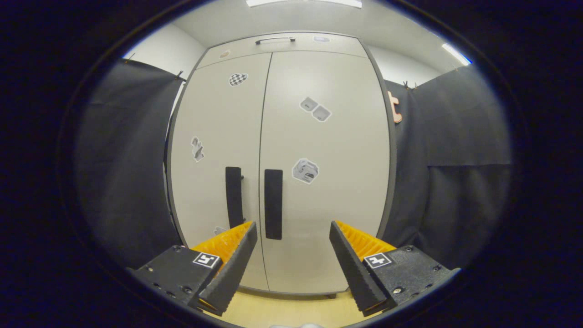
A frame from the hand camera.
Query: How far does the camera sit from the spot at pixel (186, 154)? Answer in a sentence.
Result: It's 28.8 centimeters away.
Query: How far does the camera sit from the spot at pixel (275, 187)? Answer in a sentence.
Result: It's 24.0 centimeters away.
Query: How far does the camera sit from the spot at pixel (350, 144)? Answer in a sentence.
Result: It's 25.3 centimeters away.
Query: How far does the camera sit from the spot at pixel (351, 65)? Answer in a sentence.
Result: It's 23.9 centimeters away.
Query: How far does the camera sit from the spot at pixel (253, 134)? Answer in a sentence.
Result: It's 27.1 centimeters away.
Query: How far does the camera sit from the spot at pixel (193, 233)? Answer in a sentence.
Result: It's 30.0 centimeters away.
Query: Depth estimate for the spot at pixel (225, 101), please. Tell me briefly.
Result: Looks like 27.3 centimeters.
